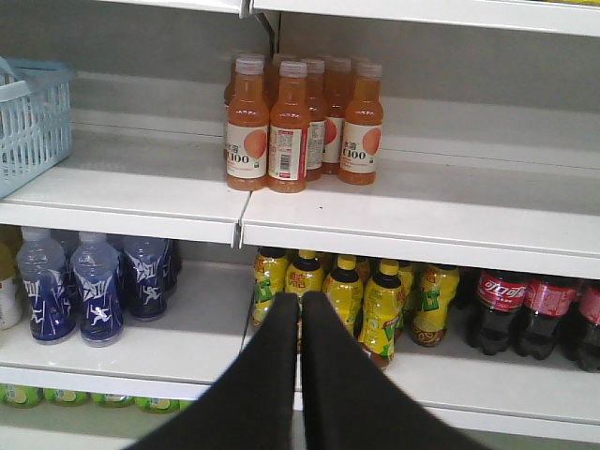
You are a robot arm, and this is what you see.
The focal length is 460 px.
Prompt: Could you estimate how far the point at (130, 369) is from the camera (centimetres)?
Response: 78.3 cm.

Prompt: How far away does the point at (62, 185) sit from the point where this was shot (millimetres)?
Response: 708 mm.

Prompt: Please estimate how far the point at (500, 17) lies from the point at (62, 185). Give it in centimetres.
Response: 63.4 cm.

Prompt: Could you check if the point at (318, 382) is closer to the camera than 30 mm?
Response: No.

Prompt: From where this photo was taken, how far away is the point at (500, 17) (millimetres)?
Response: 505 mm.

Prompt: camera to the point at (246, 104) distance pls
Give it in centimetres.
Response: 69.5 cm.

